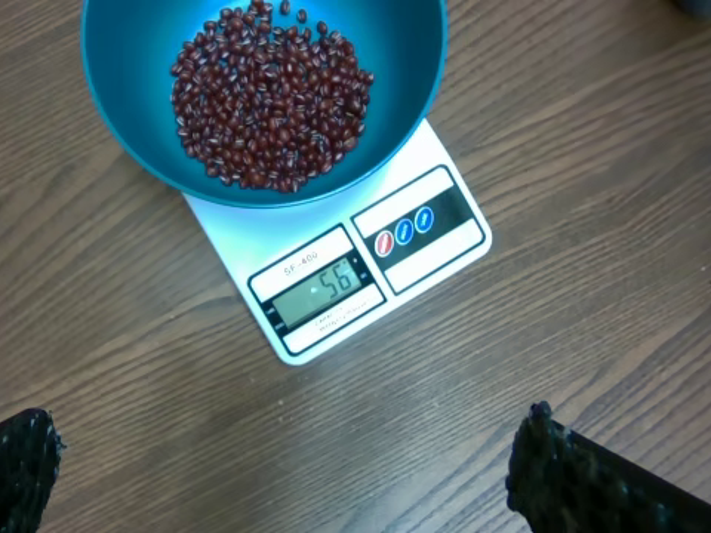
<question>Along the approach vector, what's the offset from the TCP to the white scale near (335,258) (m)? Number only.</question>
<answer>0.193</answer>
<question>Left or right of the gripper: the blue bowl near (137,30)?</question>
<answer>left</answer>
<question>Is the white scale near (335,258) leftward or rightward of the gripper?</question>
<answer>right</answer>
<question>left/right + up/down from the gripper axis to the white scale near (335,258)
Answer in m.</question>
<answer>0.026 to the right / 0.051 down</answer>
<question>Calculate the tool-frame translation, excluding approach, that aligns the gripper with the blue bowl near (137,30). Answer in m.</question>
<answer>0.081 to the left / 0.073 up</answer>
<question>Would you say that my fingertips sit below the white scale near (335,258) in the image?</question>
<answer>yes</answer>
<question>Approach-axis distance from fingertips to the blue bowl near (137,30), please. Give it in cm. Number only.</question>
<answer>20.8</answer>
